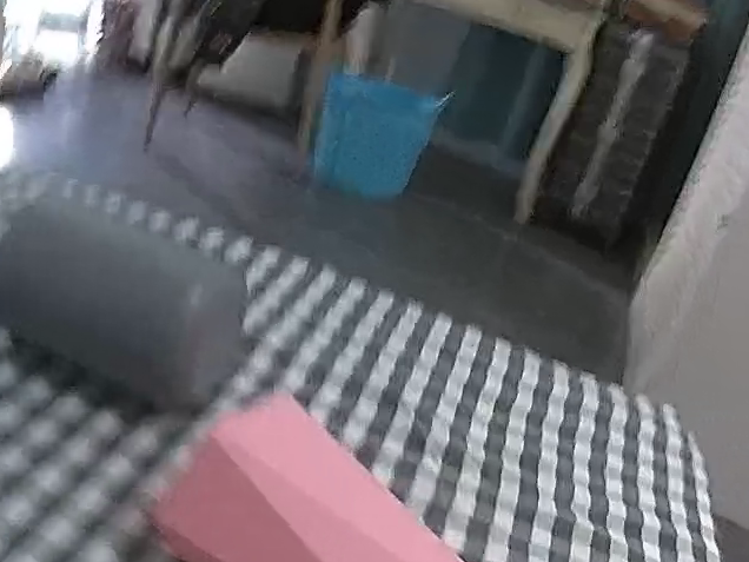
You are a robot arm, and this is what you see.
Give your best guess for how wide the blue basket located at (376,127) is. 0.30 meters
